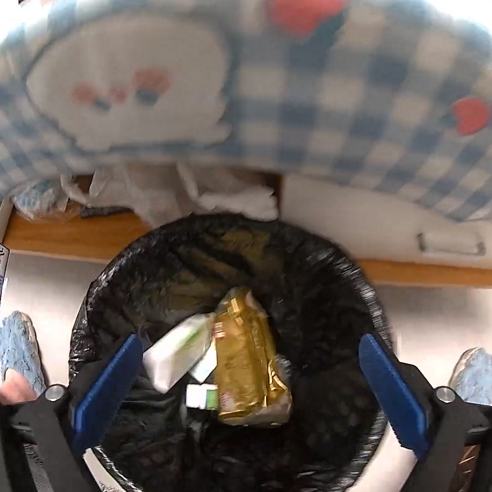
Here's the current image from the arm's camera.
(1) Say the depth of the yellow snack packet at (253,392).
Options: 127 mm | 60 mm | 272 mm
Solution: 272 mm
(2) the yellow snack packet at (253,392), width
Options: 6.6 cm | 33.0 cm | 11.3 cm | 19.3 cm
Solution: 6.6 cm
